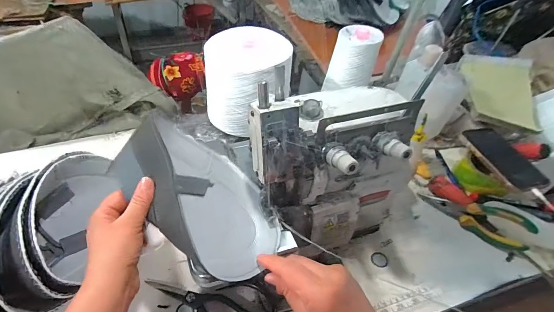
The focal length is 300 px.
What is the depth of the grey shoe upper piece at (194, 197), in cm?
36.0
